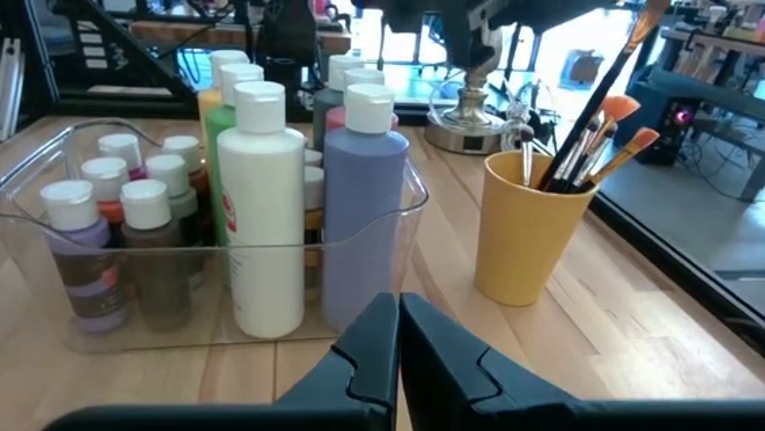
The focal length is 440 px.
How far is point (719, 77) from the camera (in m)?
3.164
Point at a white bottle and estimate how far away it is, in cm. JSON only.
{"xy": [260, 147], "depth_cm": 22.9}
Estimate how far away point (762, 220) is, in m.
2.531
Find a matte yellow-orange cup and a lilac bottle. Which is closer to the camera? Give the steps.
Matte yellow-orange cup: pixel (531, 218), depth ≈ 30.2 cm
Lilac bottle: pixel (364, 148), depth ≈ 24.3 cm
Comparison: 24.3 < 30.2
Answer: lilac bottle
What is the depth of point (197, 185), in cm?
31.8
